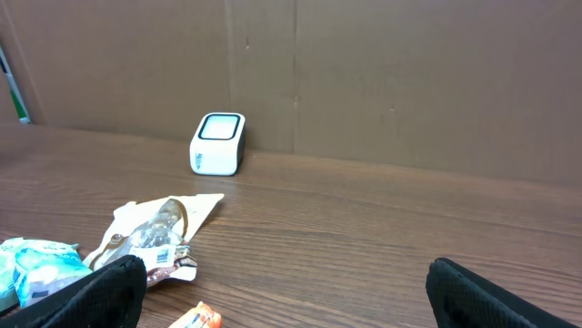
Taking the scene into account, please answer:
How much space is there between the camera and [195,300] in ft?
1.010

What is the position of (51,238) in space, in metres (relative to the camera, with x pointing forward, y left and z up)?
(0.392, 0.318, -0.101)

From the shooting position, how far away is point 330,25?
54.1cm

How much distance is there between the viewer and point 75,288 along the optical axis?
69mm

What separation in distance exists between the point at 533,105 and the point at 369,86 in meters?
0.279

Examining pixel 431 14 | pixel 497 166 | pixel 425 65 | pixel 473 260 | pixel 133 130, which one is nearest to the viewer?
pixel 473 260

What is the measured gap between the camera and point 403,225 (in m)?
0.429

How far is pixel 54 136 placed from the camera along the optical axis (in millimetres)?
755

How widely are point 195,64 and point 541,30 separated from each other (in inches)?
24.83

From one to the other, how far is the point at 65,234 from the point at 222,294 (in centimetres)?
25.3

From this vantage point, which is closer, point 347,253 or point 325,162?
point 347,253

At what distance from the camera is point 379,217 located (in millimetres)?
447

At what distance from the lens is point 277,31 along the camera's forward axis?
0.570 metres

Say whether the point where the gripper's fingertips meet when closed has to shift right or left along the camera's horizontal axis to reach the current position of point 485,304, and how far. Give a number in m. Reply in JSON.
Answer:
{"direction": "right", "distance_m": 0.046}

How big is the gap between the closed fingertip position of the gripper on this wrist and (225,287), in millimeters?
260

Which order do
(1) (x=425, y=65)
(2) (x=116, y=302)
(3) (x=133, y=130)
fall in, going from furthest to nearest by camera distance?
(3) (x=133, y=130)
(1) (x=425, y=65)
(2) (x=116, y=302)

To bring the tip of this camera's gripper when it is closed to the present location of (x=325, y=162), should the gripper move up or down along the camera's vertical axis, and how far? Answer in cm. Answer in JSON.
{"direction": "up", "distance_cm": 3.5}

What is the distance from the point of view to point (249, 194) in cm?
50.1

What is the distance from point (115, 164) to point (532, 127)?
0.799 meters

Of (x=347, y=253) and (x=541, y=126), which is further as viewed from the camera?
(x=541, y=126)

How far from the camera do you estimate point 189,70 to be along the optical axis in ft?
2.147

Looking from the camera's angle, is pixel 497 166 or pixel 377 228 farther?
pixel 497 166

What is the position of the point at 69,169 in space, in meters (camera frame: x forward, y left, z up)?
(0.580, 0.434, -0.013)

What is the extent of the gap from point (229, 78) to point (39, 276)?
480 millimetres

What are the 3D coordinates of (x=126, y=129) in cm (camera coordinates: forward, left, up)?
(77.3, 42.5, 8.6)

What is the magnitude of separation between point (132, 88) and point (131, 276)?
0.743 metres

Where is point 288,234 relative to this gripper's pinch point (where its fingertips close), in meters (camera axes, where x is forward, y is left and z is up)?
(0.313, -0.001, -0.064)
